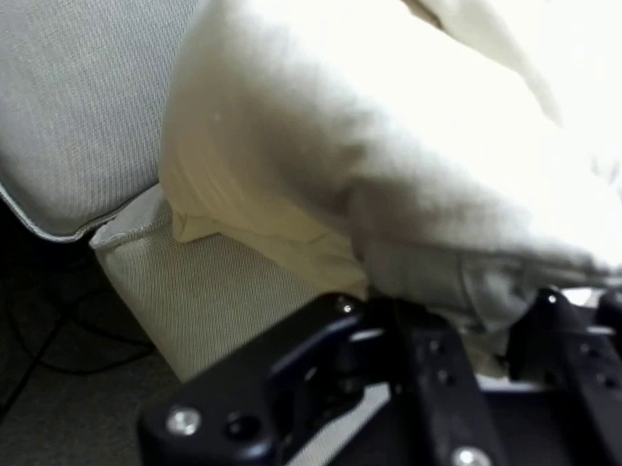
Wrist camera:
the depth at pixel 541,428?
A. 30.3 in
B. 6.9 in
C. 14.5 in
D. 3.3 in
D
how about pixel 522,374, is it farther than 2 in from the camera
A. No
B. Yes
B
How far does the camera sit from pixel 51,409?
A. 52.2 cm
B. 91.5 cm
B
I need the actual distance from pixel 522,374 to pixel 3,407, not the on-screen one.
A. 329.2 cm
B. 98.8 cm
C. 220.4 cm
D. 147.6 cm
B
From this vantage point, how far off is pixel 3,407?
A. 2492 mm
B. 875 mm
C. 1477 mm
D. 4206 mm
B
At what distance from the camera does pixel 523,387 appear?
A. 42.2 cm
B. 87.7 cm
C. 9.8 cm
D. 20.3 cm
C
